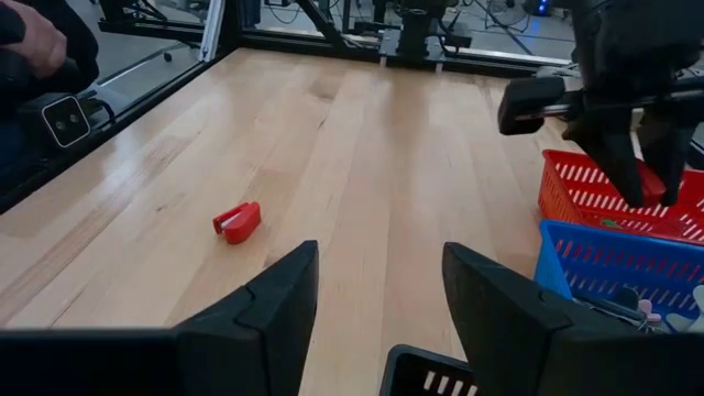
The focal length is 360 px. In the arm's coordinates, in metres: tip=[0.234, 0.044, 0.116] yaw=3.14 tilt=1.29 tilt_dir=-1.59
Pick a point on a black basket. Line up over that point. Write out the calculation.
Black basket: at (421, 373)
Spot straight below the gripper: below the picture
Error right in the picture ≈ 0.029 m
Error up in the picture ≈ 0.010 m
Picture right, in the arm's axes = (cos(yaw), sin(yaw)) = (cos(3.14), sin(3.14)) = (-1.000, 0.002)
Picture up, in the arm's axes = (-sin(yaw), cos(yaw)) = (-0.002, -1.000)
Move = error right * picture right + error up * picture up = 0.029 * (-1.000, 0.002) + 0.010 * (-0.002, -1.000) = (-0.029, -0.010) m
Goal = tip + move = (0.234, 0.044) + (-0.029, -0.010) = (0.205, 0.034) m
Distance to move = sqrt((-0.029)^2 + (-0.010)^2) = 0.031 m
Already lined up (within 0.02 m)? 0.031 >= 0.02, so no
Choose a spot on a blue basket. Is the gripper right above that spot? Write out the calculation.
Blue basket: at (595, 262)
Spot straight below the gripper: below the picture
Error right in the picture ≈ 0.176 m
Error up in the picture ≈ 0.101 m
Picture right, in the arm's axes = (cos(yaw), sin(yaw)) = (cos(3.14), sin(3.14)) = (-1.000, 0.002)
Picture up, in the arm's axes = (-sin(yaw), cos(yaw)) = (-0.002, -1.000)
Move = error right * picture right + error up * picture up = 0.176 * (-1.000, 0.002) + 0.101 * (-0.002, -1.000) = (-0.176, -0.101) m
Goal = tip + move = (0.234, 0.044) + (-0.176, -0.101) = (0.058, -0.057) m
Distance to move = sqrt((-0.176)^2 + (-0.101)^2) = 0.203 m
Lined up (within 0.02 m)? 0.203 >= 0.02, so no
